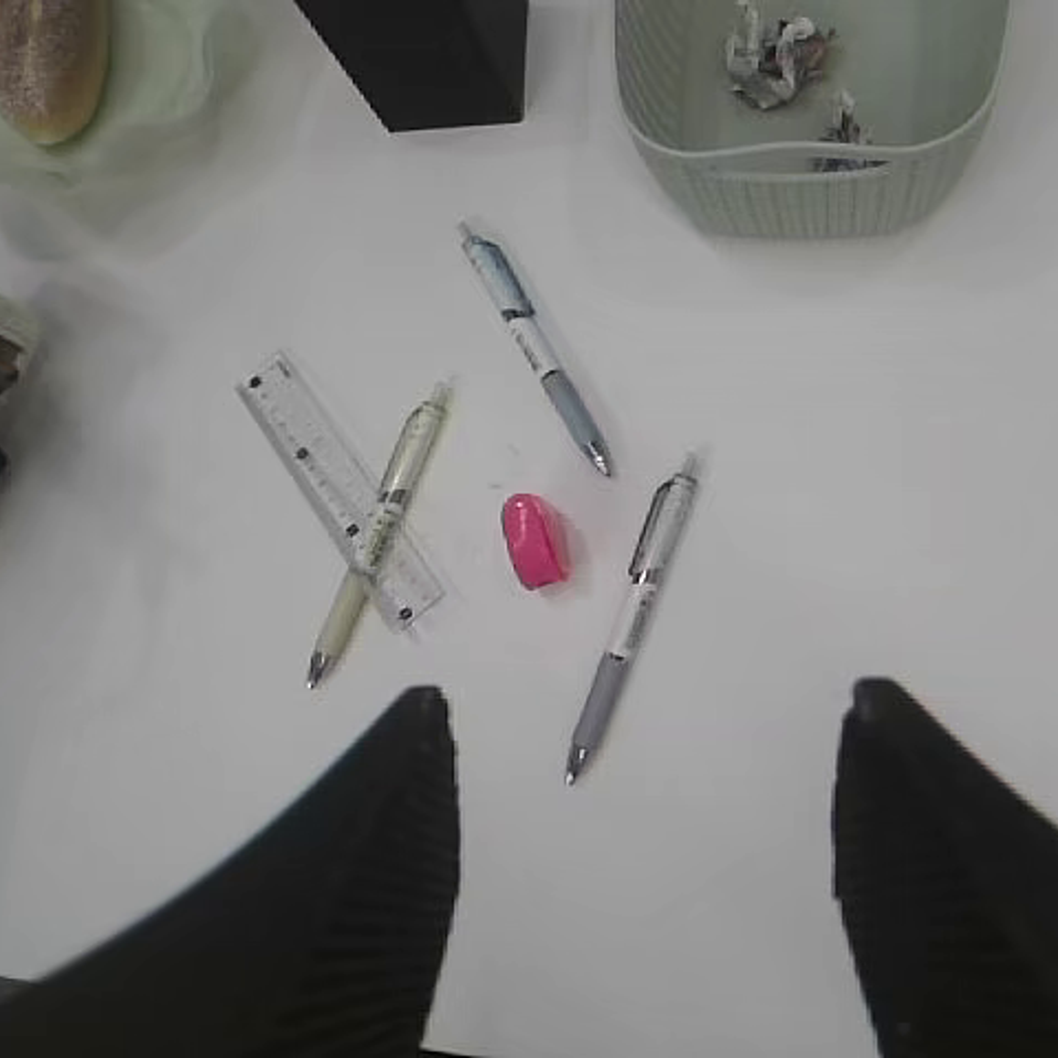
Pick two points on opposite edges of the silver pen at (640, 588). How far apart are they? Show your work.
True span: about 15.0 cm
Endpoints: (568, 782), (691, 454)
Span in the image = sqrt((691 - 568)^2 + (782 - 454)^2) = 350 px
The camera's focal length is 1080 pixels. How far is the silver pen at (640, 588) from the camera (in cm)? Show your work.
Distance from the camera = focal length * true span / span in the image = 1080 * 15.0 / 350 = 46.3 cm
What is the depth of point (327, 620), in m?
0.491
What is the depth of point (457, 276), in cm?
52.9
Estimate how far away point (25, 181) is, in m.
0.563
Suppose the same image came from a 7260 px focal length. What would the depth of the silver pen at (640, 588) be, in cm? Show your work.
Distance from the camera = focal length * true span / span in the image = 7260 * 15.0 / 350 = 311.1 cm
